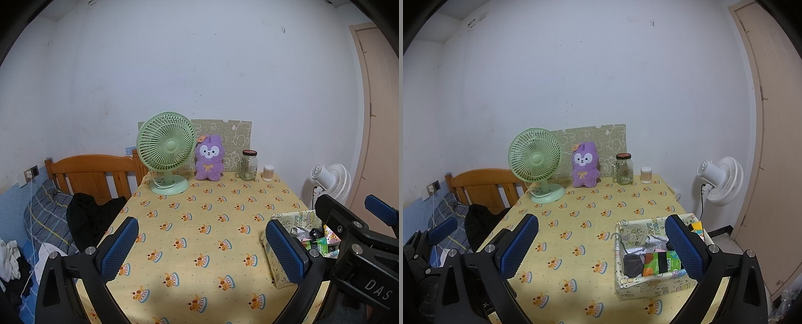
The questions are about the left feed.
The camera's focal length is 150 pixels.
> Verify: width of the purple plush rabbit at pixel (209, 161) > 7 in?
no
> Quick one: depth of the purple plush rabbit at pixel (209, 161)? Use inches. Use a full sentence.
The estimated depth of the purple plush rabbit at pixel (209, 161) from the camera is 28.2 in.
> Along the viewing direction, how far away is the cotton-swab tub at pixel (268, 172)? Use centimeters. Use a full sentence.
Seen from the camera, the cotton-swab tub at pixel (268, 172) lies at a depth of 71.9 cm.
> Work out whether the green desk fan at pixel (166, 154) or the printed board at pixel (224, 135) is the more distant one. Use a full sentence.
Measured from the camera, the farther of the green desk fan at pixel (166, 154) and the printed board at pixel (224, 135) is the printed board.
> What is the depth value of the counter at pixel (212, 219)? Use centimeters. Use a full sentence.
From where the picture was taken, the counter at pixel (212, 219) is about 47.5 cm away.
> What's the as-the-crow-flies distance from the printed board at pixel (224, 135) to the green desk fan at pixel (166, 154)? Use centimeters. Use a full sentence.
From the printed board at pixel (224, 135) to the green desk fan at pixel (166, 154) it is 38.0 cm.
